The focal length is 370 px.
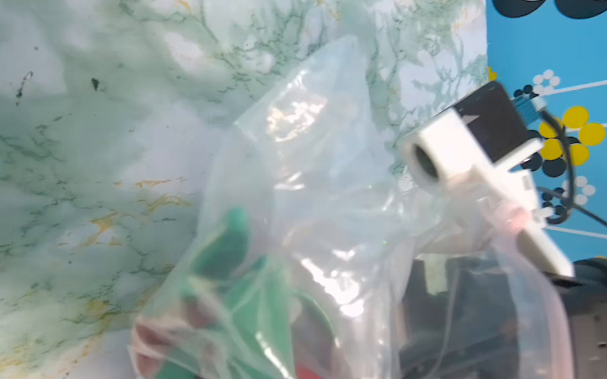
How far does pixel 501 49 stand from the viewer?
591 mm

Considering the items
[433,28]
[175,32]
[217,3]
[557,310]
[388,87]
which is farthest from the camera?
[433,28]

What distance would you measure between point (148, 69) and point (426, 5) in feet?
1.09

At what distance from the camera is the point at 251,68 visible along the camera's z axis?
0.763 feet

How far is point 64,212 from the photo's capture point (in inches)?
6.07

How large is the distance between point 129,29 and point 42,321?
0.13m

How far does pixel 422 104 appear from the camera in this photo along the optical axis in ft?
1.32

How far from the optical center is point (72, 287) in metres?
0.15

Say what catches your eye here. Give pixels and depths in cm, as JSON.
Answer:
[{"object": "pale pink zip strip", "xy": [563, 336], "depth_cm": 12.2}]

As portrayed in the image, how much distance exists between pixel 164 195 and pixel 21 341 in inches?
3.36

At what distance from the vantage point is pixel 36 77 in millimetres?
148

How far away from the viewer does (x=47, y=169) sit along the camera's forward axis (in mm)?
150

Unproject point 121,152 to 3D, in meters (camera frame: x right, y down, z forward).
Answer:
(-0.088, -0.017, 0.173)

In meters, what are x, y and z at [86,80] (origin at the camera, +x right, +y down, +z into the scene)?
(-0.098, -0.046, 0.163)

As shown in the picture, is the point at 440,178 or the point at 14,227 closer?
the point at 14,227

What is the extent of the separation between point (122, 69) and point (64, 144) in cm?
4.4

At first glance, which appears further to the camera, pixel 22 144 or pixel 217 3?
pixel 217 3

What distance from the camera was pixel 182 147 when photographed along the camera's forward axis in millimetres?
197
